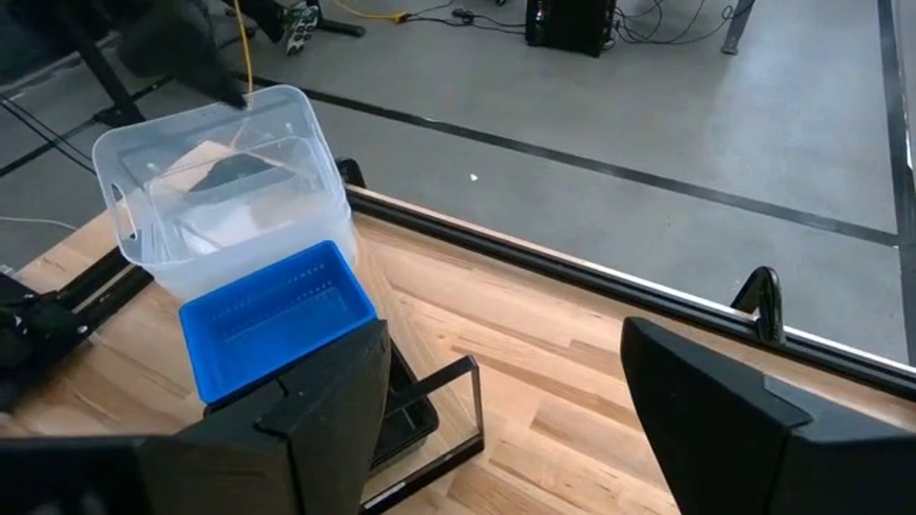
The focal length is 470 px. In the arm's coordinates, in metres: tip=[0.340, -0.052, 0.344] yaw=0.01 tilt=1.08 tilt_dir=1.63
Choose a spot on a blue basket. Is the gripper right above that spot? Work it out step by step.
Blue basket: at (259, 322)
Going straight down, the gripper lands: below the picture
Offset right in the picture: about -0.261 m
Offset up in the picture: about 0.212 m
Picture right, in the arm's axes = (cos(yaw), sin(yaw)) = (cos(0.01), sin(0.01)) = (1.000, 0.010)
Picture up, in the arm's axes = (-sin(yaw), cos(yaw)) = (-0.010, 1.000)
Move = offset right * picture right + offset up * picture up = -0.261 * (1.000, 0.010) + 0.212 * (-0.010, 1.000) = (-0.263, 0.209) m
Target = tip + move = (0.340, -0.052) + (-0.263, 0.209) = (0.077, 0.157) m
Length of the move = sqrt((-0.263)^2 + 0.209^2) = 0.336 m
Lined up (within 0.02 m)? 0.336 >= 0.02, so no
